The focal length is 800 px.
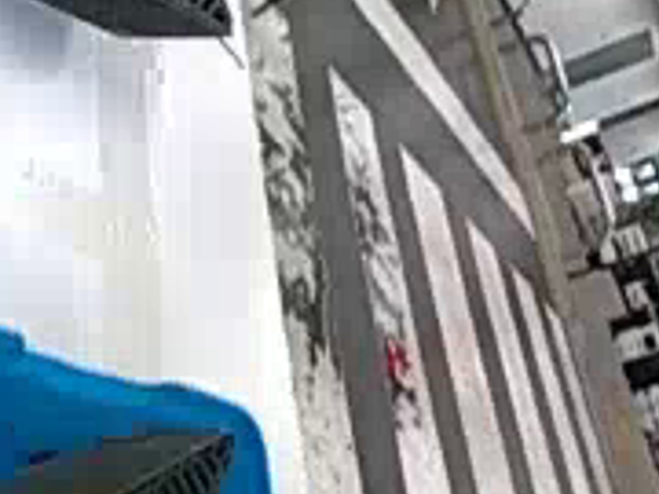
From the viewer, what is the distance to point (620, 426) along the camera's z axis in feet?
23.179

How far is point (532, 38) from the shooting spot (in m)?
8.262

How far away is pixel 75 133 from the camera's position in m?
0.559

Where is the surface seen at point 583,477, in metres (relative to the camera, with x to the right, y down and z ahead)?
(1.719, 1.581, 5.216)

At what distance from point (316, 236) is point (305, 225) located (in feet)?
0.231

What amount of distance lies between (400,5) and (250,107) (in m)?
5.069

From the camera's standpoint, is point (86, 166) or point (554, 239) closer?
point (86, 166)

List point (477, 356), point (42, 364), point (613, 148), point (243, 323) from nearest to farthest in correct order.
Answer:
point (42, 364)
point (243, 323)
point (477, 356)
point (613, 148)

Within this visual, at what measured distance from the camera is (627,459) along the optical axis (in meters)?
6.922

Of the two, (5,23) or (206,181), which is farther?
(206,181)

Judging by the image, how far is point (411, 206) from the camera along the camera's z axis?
155.93 inches

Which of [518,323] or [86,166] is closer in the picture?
[86,166]

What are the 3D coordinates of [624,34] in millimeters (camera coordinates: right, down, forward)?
(3131, -2289, 8040)

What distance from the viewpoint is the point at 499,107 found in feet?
25.227

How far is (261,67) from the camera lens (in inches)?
113.76

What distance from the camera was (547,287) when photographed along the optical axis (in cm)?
665.8

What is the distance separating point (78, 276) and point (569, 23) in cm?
842.5

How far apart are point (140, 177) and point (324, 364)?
193.0 cm

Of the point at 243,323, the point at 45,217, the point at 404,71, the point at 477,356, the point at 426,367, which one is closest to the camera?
the point at 45,217

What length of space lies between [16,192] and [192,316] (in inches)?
6.00

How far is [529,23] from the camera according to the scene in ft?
27.003

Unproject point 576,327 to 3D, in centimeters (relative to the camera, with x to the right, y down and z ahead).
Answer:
(223.8, 74.2, 698.8)

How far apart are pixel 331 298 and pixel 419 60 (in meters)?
3.060
